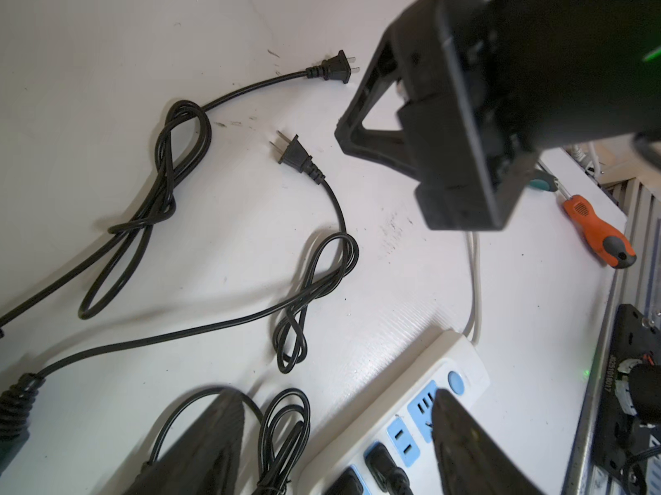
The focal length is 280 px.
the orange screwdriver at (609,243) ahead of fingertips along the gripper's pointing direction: 254 mm
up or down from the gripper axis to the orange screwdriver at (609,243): down
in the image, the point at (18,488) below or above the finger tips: below
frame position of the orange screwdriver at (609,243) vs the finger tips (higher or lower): higher
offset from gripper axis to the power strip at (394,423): 46 mm right, then 131 mm down
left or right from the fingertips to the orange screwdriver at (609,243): right
